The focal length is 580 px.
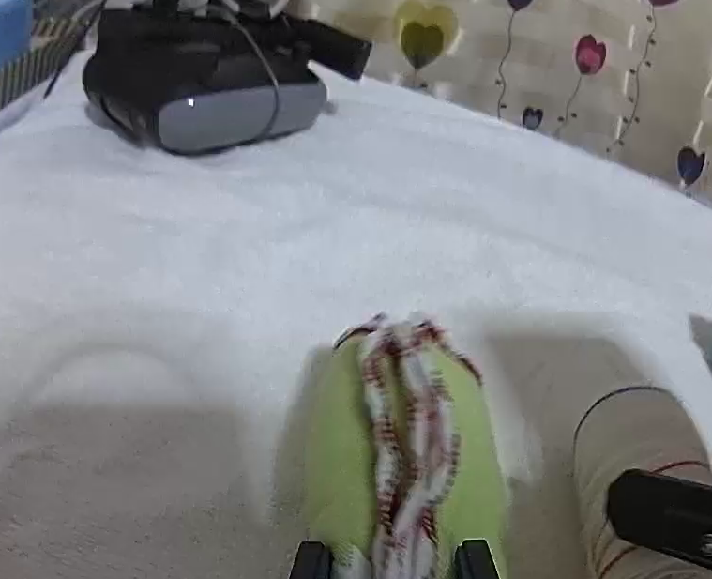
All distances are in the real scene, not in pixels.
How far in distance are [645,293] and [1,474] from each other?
0.328 meters

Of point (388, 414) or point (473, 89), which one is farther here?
point (473, 89)

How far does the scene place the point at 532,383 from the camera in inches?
8.80

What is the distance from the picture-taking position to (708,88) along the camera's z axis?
0.555 metres

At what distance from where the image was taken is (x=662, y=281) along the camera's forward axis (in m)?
0.329

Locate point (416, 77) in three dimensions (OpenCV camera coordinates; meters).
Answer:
(0.060, -0.226, 0.580)

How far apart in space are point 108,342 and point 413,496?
132 mm

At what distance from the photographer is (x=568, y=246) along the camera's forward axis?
0.327 meters

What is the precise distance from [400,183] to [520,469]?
0.194m

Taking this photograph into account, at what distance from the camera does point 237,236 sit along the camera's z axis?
25.7 centimetres

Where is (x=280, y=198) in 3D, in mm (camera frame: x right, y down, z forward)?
(-38, -47, 290)

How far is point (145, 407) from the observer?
0.569 feet

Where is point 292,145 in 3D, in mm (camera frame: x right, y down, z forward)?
(-39, -88, 344)

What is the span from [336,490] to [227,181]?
0.215 meters

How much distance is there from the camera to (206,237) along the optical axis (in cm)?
25.2

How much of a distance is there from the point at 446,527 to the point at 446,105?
415 mm

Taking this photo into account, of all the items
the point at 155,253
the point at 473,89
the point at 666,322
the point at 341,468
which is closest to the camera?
the point at 341,468

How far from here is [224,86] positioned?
0.297 metres

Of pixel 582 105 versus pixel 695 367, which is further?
pixel 582 105

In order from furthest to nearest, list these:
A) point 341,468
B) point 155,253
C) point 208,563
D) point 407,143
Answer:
point 407,143
point 155,253
point 208,563
point 341,468

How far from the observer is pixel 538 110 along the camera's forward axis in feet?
2.053

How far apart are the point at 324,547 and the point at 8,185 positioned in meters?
0.256

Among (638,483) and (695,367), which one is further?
(695,367)
